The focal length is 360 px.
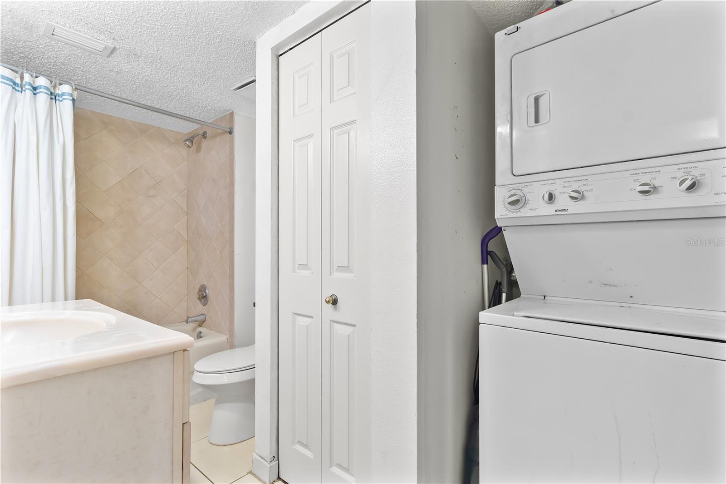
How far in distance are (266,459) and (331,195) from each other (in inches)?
48.8

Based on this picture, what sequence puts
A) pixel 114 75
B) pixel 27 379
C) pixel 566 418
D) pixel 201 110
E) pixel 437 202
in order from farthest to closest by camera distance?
1. pixel 201 110
2. pixel 114 75
3. pixel 437 202
4. pixel 566 418
5. pixel 27 379

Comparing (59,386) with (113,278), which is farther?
(113,278)

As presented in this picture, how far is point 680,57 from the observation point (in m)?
0.93

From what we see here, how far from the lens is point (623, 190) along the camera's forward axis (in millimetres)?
1007

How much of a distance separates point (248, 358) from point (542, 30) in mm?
2107

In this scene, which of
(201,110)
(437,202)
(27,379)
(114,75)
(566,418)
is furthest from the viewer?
(201,110)

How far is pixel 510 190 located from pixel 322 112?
0.82 m

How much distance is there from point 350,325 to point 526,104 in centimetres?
100

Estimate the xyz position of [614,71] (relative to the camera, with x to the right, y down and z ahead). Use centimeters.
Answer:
(72, -49, 102)

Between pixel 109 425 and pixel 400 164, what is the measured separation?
106 centimetres

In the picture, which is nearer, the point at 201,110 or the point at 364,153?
the point at 364,153

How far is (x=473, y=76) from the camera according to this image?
1.43 m

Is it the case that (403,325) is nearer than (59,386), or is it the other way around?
(59,386)

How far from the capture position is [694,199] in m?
0.91

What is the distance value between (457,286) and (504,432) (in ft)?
1.52

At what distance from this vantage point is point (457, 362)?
1.25 meters

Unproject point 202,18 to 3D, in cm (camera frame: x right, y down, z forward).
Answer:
(-72, -100, 160)

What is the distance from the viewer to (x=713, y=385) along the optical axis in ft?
2.52

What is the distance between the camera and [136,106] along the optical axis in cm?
221

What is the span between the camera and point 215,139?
9.39 feet

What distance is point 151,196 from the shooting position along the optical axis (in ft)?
9.67

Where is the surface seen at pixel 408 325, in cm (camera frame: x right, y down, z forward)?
(14, 26, 113)
